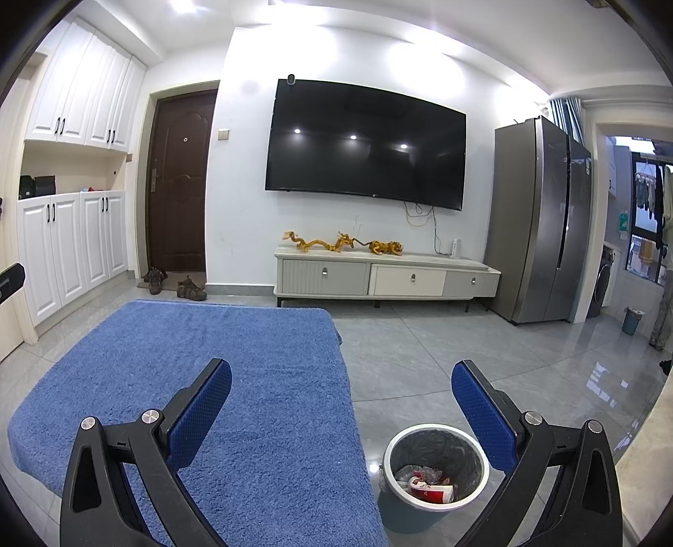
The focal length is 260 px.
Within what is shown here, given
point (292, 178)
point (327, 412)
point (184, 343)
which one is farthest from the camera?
point (292, 178)

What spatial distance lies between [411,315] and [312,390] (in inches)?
62.62

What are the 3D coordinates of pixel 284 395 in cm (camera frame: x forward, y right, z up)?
(36.7, -8.7, -16.6)

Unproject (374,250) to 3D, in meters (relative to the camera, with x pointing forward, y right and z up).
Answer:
(1.871, 0.244, 0.267)

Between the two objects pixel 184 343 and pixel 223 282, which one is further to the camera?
pixel 223 282

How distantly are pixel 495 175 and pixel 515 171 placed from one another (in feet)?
0.89

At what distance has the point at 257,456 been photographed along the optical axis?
0.827ft

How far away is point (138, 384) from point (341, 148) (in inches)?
71.64

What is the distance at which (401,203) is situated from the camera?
1.94m

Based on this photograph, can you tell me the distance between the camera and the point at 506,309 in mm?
1877

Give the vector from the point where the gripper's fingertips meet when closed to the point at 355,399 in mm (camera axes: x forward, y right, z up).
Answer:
(870, 57, -425)

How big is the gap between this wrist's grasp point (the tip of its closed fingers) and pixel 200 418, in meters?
0.08

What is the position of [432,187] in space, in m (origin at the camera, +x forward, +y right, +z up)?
(1.866, 0.723, 0.789)

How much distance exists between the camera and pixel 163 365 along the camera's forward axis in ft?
1.24

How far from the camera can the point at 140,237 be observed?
213.3cm

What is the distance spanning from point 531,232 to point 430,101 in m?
1.35

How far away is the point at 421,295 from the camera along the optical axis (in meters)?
1.89

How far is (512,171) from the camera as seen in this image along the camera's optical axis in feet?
5.59

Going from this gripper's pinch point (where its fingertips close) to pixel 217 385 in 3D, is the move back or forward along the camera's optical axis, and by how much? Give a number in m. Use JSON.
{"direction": "back", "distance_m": 0.035}

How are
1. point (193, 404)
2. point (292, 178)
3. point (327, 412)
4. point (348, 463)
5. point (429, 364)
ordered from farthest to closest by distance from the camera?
1. point (292, 178)
2. point (429, 364)
3. point (327, 412)
4. point (348, 463)
5. point (193, 404)

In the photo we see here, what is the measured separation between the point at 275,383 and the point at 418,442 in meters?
0.41

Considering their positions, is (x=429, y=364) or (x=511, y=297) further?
(x=511, y=297)

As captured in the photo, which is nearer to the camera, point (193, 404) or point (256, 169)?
point (193, 404)

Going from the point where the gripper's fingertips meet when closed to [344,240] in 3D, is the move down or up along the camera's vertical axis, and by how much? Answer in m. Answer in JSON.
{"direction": "up", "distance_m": 0.370}

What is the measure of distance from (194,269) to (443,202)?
8.228 ft

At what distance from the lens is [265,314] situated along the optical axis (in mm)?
636

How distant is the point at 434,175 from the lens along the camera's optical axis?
1.83 metres
